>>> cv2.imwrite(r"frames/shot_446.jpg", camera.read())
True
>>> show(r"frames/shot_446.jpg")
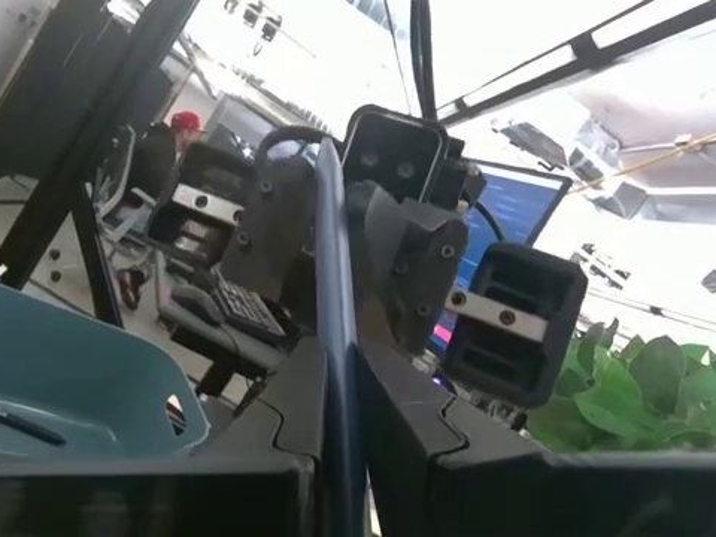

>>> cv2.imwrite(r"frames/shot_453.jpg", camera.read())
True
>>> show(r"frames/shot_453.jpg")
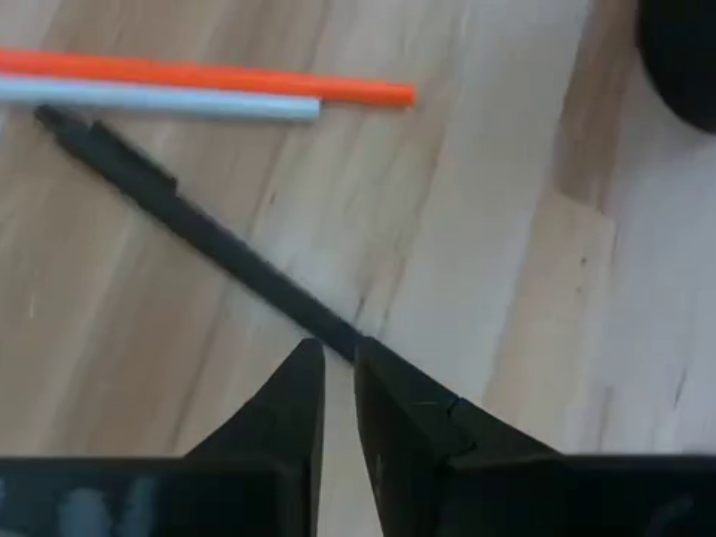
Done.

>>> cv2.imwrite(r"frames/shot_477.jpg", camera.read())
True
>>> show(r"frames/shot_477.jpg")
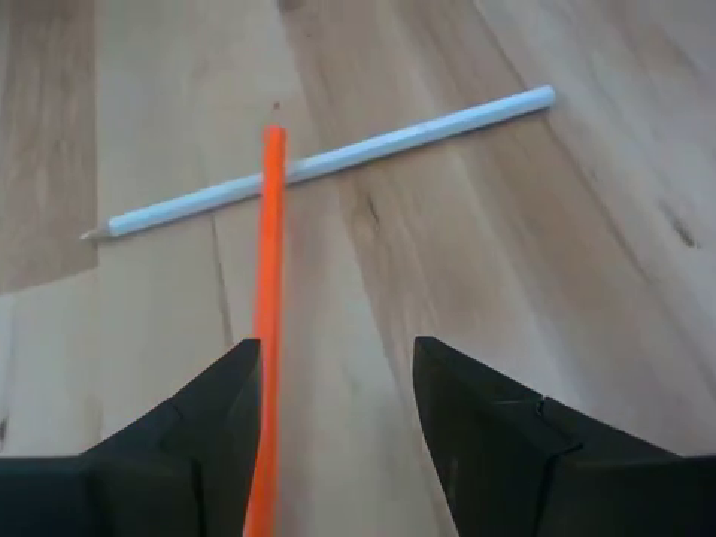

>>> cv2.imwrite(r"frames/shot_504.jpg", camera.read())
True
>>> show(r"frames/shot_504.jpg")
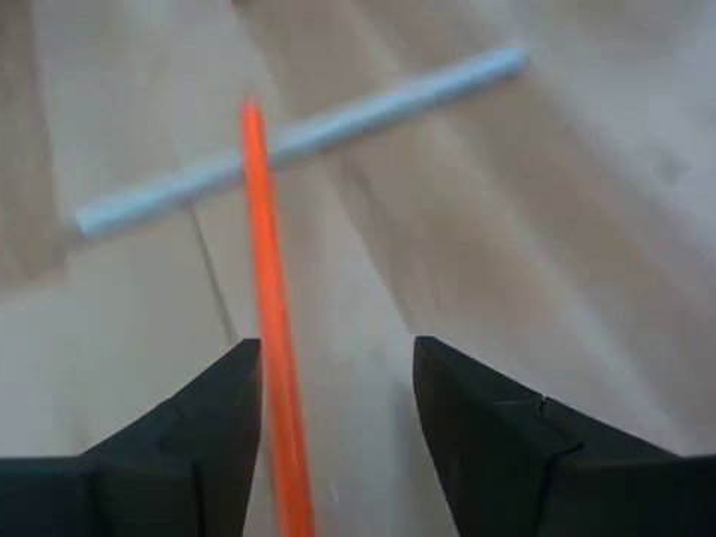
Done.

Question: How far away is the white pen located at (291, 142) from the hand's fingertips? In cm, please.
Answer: 8.7

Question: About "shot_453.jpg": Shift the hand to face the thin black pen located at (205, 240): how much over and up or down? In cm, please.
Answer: left: 3.7, then up: 1.3

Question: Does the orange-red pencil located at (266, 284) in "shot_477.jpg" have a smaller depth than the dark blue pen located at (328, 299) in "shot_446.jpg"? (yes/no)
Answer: no

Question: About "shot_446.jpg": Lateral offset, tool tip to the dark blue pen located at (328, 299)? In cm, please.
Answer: left: 0.2

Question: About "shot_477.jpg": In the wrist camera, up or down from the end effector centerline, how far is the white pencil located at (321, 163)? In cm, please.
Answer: up: 3.1

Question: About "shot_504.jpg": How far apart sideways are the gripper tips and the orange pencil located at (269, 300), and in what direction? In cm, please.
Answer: left: 1.7

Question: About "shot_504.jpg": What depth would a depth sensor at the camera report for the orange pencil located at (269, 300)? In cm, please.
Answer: 13.7

